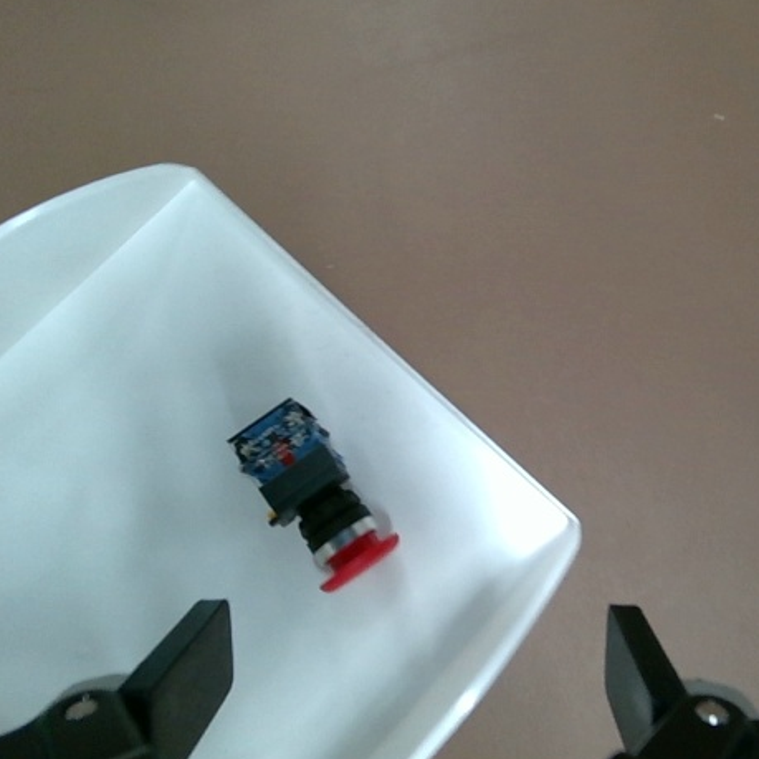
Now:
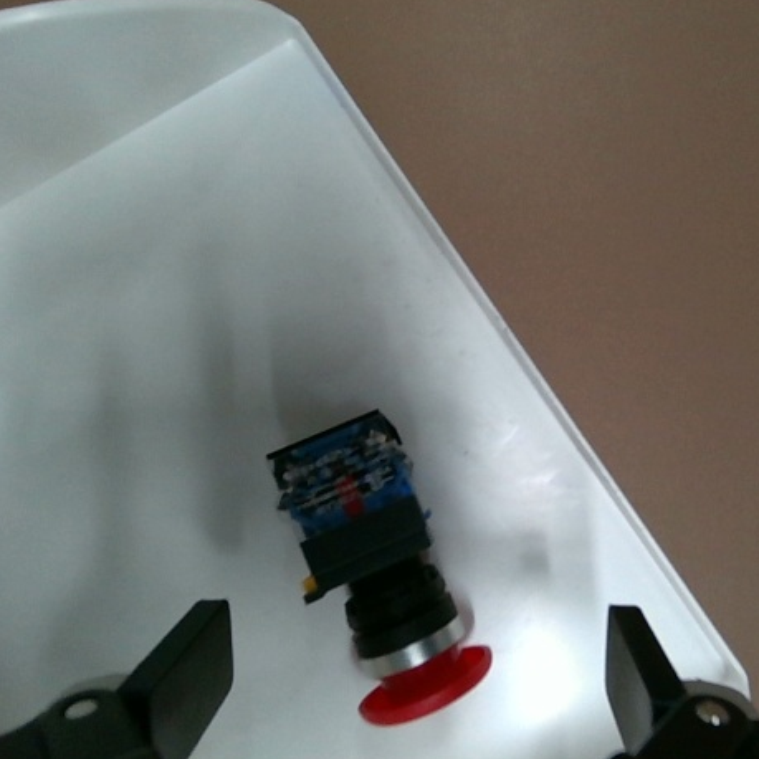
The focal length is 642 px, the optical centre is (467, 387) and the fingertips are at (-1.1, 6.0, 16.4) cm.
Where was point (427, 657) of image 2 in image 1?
[352, 540]
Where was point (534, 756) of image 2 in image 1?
[444, 596]
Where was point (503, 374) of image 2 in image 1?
[376, 362]
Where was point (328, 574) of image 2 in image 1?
[280, 504]
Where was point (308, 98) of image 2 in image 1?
[211, 216]
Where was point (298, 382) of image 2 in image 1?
[243, 395]
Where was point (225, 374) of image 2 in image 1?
[192, 401]
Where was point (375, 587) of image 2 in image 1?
[312, 505]
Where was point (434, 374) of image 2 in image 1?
[330, 371]
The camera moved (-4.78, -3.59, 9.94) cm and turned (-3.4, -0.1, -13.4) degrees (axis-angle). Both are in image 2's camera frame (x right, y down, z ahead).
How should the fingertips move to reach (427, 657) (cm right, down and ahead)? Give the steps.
Match in image 1: (352, 540)
Lens distortion: small
Corrected for the turn = (352, 540) rotated by (3.4, 0.1, 13.4) degrees = (327, 470)
Disparity in y = 470 - 657 = -187 px
Pixels from centre = 470 - 387 = 83 px
Depth = (focal length * move down - pixels from centre * move ahead) / disparity = (642 * (-3.59) - 83 * 9.94) / (-187) = (-2304.78 - 825.02) / (-187) = -3129.8 / (-187) = 16.7 cm
Right of the camera = (x - centre x) * depth / focal length = (427 - 467) * 16.7 / 642 = -1.0 cm
Down from the camera = (y - centre y) * depth / focal length = (657 - 387) * 16.7 / 642 = 7.0 cm
From the fingertips = (right, down, depth) - fingertips = (-1.0, 7.0, 16.7) - (-1.1, 6.0, 16.4) = (0.1, 1.0, 0.3) cm
Would closing now pinch that exact spot? maybe
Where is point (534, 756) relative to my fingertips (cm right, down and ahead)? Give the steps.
Match in image 1: (444, 596)
Lens distortion: small
Corrected for the turn = (444, 596) rotated by (3.4, 0.1, 13.4) degrees = (403, 544)
Disparity in y = 544 - 756 = -212 px
Pixels from centre = 544 - 387 = 157 px
Depth = (focal length * move down - pixels from centre * move ahead) / disparity = (642 * (-3.59) - 157 * 9.94) / (-212) = (-2304.78 - 1560.58) / (-212) = -3865.36 / (-212) = 18.2 cm
Right of the camera = (x - centre x) * depth / focal length = (534 - 467) * 18.2 / 642 = 1.9 cm
Down from the camera = (y - centre y) * depth / focal length = (756 - 387) * 18.2 / 642 = 10.5 cm
From the fingertips = (right, down, depth) - fingertips = (1.9, 10.5, 18.2) - (-1.1, 6.0, 16.4) = (3.0, 4.5, 1.8) cm
Would closing now pinch that exact spot? no
